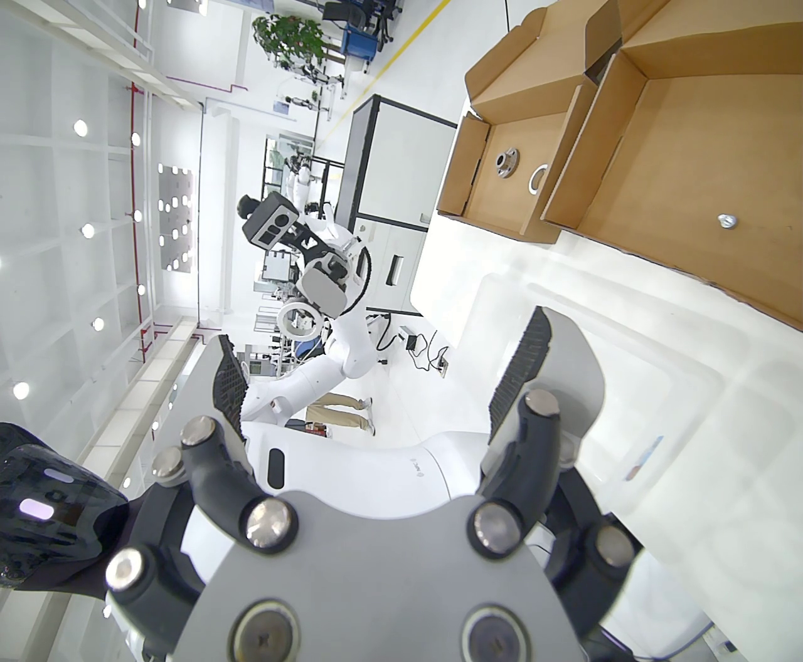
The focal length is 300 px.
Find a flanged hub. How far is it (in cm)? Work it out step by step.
Pixel: (505, 162)
Edge pixels: (499, 176), (513, 148)
Size in pixels = sqrt((513 - 499)**2 + (176 - 148)**2) = 31 px
Physical size ~ 5.7 cm
Depth = focal length * physical size / size in pixels = 300 * 5.7 / 31 = 55.2 cm
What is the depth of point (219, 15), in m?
4.08
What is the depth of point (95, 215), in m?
3.93
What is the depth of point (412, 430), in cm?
267.5
